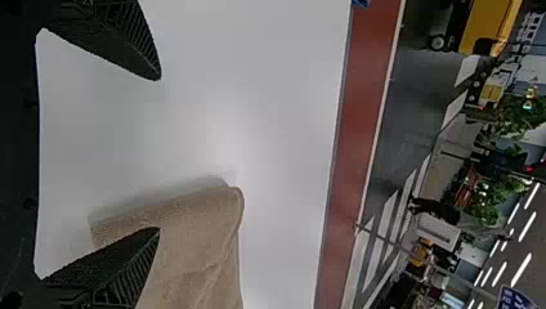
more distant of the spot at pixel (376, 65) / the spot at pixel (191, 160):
the spot at pixel (376, 65)
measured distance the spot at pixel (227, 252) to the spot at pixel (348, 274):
419 centimetres
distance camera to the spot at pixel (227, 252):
40 centimetres
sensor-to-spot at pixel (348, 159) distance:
275 centimetres
